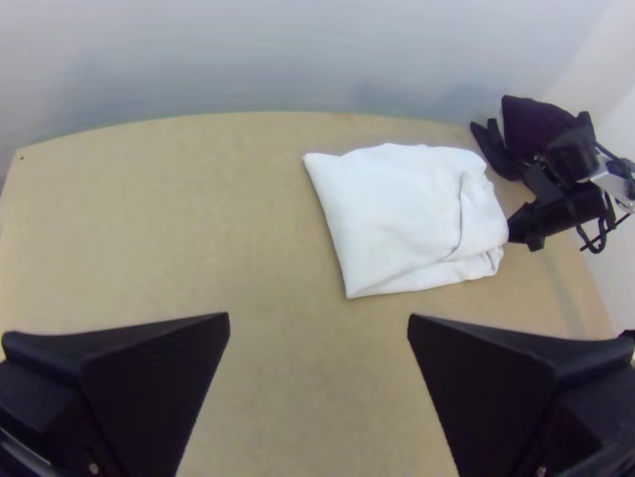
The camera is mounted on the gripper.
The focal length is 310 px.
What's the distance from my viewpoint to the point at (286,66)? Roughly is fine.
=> 0.54 metres
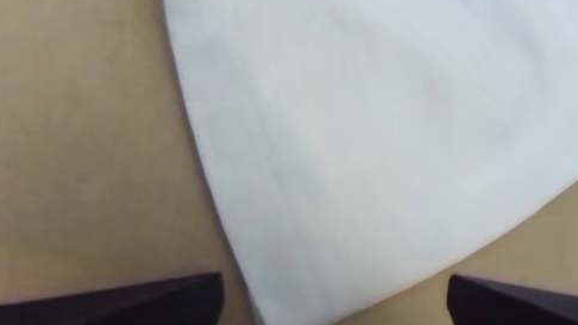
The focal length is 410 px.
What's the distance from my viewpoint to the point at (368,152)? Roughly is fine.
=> 0.15 metres
